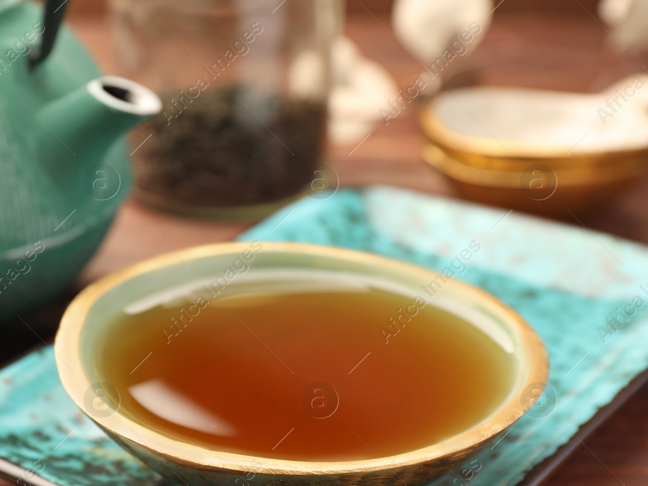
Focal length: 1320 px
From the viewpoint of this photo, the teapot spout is 36.2 cm away.
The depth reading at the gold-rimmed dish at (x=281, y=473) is 26.9 cm.
